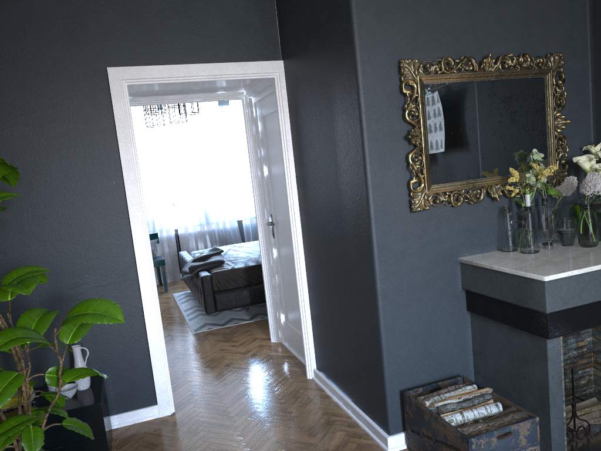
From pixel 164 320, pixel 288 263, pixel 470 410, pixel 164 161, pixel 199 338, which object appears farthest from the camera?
pixel 164 161

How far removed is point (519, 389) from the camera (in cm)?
260

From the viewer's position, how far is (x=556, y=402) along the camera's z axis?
2.43 m

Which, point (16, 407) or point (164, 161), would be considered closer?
point (16, 407)

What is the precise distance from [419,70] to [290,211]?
1.41m

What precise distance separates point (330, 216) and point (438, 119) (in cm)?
85

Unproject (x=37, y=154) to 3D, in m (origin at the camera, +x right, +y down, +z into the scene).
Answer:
(-1.58, -0.48, 3.13)

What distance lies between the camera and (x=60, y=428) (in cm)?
281

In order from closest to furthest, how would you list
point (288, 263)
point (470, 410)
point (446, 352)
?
point (470, 410) < point (446, 352) < point (288, 263)

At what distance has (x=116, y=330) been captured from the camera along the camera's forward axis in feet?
11.1

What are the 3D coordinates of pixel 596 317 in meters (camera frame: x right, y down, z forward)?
(1.37, 0.39, 2.42)

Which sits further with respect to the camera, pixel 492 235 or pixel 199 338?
pixel 199 338

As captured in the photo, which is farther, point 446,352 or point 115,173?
point 115,173

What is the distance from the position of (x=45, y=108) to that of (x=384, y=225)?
2133mm

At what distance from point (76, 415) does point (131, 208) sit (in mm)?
1252

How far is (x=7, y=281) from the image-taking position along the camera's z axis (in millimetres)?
2208

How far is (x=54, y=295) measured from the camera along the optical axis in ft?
10.6

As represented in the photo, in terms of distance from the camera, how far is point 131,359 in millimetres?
3420

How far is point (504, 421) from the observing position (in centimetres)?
237

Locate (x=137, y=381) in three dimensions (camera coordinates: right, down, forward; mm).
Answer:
(-1082, 980, 3443)

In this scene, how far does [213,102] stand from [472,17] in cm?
567

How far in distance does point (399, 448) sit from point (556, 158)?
1.84 m

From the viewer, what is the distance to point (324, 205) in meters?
3.22
